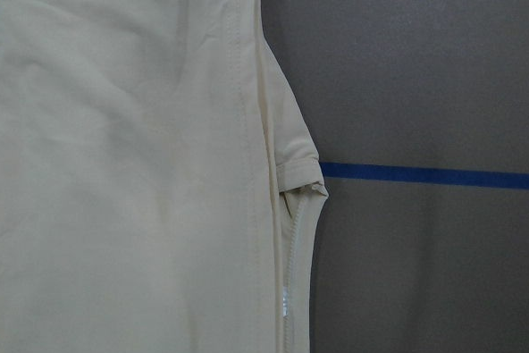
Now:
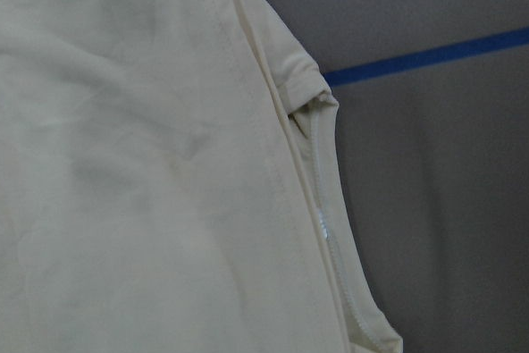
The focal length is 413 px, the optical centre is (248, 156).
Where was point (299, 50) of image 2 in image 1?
[306, 136]
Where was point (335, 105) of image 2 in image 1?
[325, 195]
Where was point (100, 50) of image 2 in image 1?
[125, 85]
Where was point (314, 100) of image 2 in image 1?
[306, 186]
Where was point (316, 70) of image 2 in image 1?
[316, 159]
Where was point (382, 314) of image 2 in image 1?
out of view
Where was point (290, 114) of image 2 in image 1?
[282, 192]
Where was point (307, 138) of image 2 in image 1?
[292, 218]
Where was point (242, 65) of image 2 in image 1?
[250, 136]
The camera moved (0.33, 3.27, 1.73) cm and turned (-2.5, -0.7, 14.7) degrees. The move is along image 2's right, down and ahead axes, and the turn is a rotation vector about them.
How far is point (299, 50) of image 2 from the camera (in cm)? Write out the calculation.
In image 1: (306, 136)
Lens distortion: small
Corrected for the turn = (306, 136) rotated by (2.5, 0.7, -14.7) degrees = (302, 103)
Parallax in y = 103 - 50 = 53 px
Pixels from centre = 103 - 156 = -53 px
Depth = (focal length * move down - pixels from centre * move ahead) / parallax = (413 * 3.27 - (-53) * 1.73) / 53 = (1350.51 - (-91.69)) / 53 = 1442.2 / 53 = 27.2 cm
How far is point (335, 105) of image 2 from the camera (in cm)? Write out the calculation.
In image 1: (325, 195)
Lens distortion: small
Corrected for the turn = (325, 195) rotated by (2.5, 0.7, -14.7) degrees = (335, 156)
Parallax in y = 156 - 105 = 51 px
Pixels from centre = 156 - 156 = 0 px
Depth = (focal length * move down - pixels from centre * move ahead) / parallax = (413 * 3.27 - 0 * 1.73) / 51 = (1350.51 - 0) / 51 = 1350.51 / 51 = 26.5 cm
